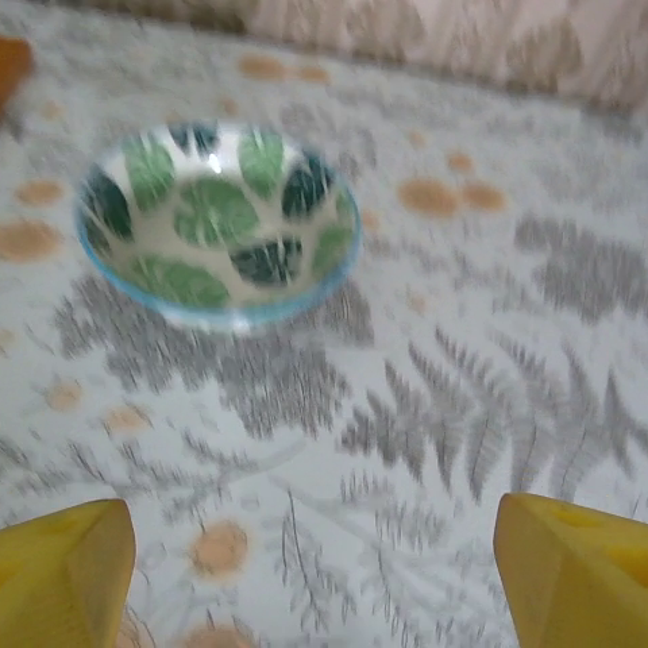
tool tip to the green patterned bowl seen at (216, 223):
209 mm
